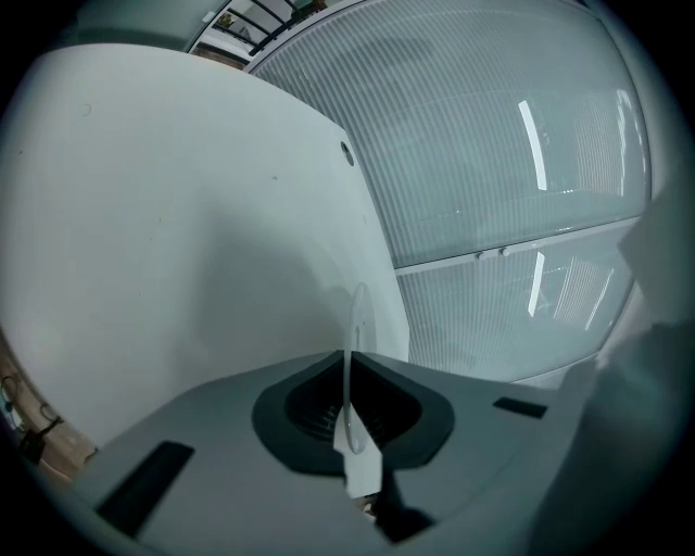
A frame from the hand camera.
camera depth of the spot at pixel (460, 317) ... 72.3 centimeters
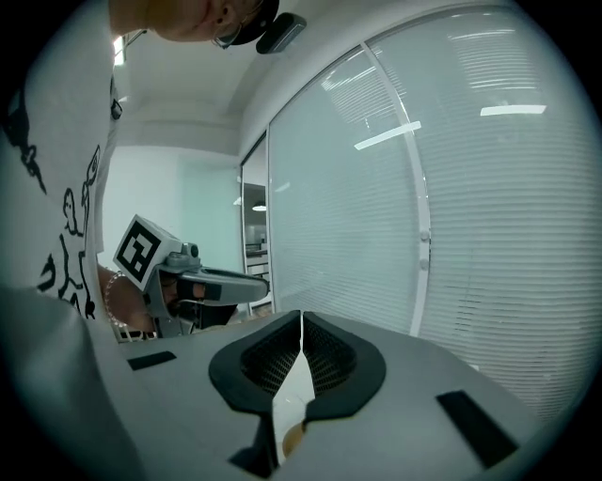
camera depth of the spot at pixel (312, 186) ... 85.8 centimeters
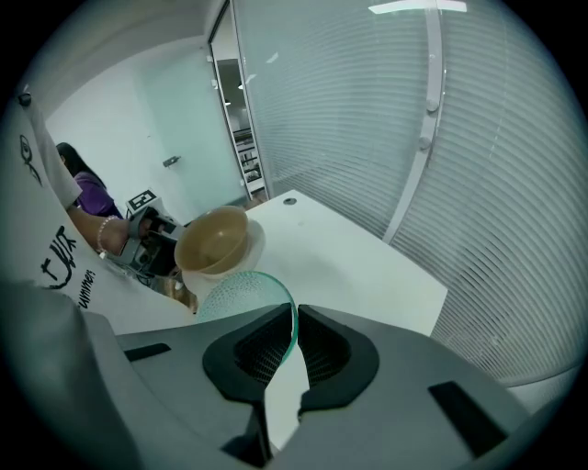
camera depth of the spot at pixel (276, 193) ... 122.3 centimeters
